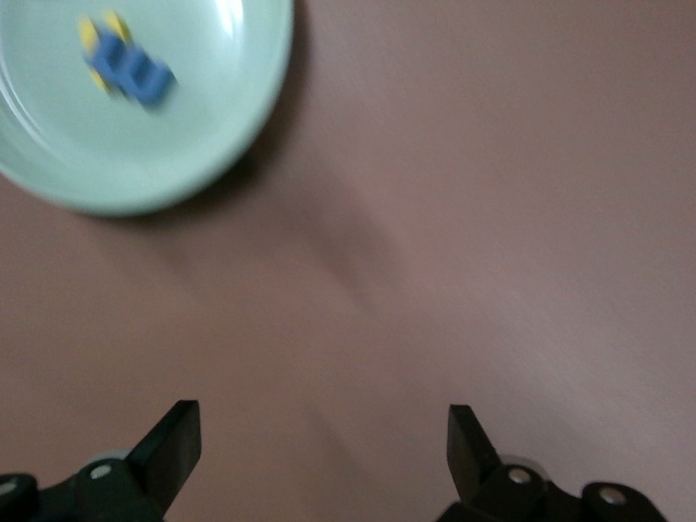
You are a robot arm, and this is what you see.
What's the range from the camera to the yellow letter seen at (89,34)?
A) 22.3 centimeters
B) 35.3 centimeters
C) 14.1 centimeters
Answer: A)
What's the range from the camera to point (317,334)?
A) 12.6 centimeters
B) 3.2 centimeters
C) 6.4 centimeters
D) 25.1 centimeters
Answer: D)
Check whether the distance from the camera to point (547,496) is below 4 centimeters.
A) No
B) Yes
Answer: A)
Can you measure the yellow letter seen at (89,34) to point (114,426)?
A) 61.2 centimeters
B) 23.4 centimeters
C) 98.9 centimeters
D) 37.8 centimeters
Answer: B)
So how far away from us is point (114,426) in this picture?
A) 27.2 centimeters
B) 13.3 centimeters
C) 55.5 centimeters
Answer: A)
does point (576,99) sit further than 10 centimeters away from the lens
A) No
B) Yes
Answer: B)
